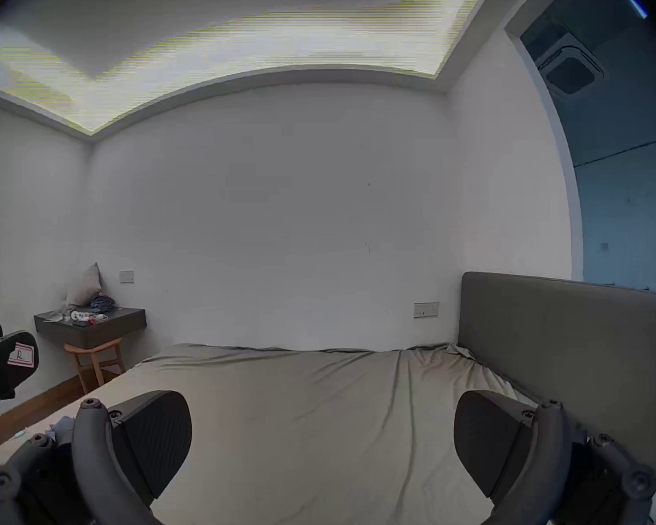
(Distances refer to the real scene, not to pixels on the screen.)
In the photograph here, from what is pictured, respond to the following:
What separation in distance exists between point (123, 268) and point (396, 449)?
6.791ft

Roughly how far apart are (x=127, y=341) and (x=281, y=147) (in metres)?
1.903

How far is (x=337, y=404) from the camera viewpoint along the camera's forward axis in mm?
813

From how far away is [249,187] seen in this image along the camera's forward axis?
140.5 centimetres

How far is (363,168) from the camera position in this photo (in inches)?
55.59

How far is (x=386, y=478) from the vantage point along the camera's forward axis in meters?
0.425

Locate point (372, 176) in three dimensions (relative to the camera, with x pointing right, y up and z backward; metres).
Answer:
(0.276, 0.542, -1.412)

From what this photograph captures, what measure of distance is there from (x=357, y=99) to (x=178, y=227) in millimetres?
1519

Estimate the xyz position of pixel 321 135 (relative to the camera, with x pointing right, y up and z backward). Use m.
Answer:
(-0.036, 0.829, -1.410)

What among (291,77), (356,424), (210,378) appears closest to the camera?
(356,424)

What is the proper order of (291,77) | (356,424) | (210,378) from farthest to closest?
(291,77) → (210,378) → (356,424)

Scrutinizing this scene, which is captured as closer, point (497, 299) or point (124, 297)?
point (497, 299)

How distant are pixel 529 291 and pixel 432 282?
0.674 metres

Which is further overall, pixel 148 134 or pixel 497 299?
pixel 148 134

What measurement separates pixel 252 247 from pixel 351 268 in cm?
61.7

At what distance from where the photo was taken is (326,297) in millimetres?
1409

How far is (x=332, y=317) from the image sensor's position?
1410 millimetres

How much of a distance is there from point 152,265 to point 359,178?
1550mm

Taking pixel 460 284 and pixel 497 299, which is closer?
pixel 497 299

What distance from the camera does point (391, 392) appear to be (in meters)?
0.888

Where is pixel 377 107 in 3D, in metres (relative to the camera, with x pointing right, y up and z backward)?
(0.346, 1.085, -1.415)

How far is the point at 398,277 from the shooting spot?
141.4 centimetres

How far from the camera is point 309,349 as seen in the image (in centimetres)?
140.9
